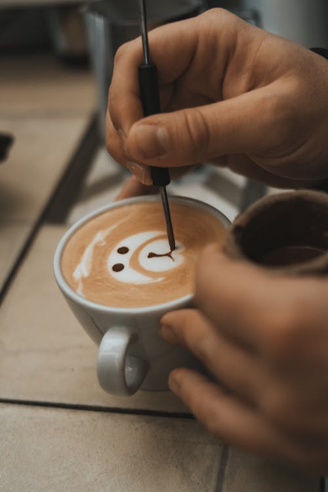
* **the black tool handle at (150, 110) width (real):** 8 millimetres.
* **real length of the black tool handle at (150, 110):** 64 millimetres.
* **the black tool handle at (150, 110) camera distance:** 442 millimetres.
